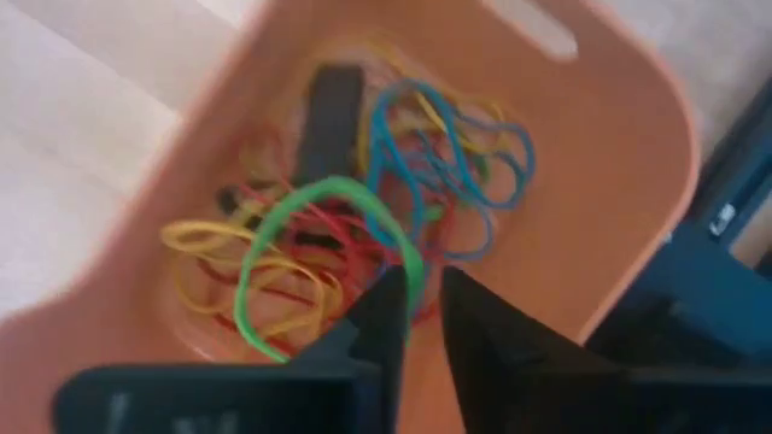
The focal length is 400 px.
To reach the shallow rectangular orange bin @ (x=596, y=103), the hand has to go right.
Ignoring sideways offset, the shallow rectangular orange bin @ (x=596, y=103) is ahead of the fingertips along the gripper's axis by 3.9 cm.
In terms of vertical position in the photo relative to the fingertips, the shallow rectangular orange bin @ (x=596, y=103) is further up.
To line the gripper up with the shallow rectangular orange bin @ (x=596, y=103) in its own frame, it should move 5.9 cm right and 4.5 cm up.
